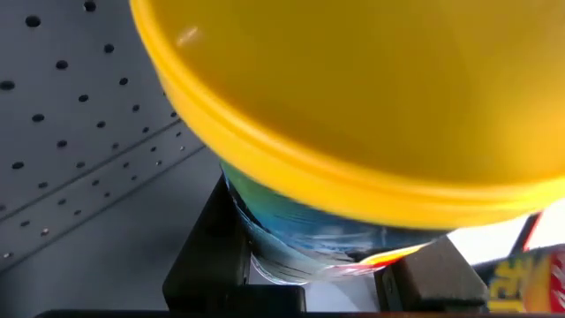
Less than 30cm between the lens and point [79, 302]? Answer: Yes
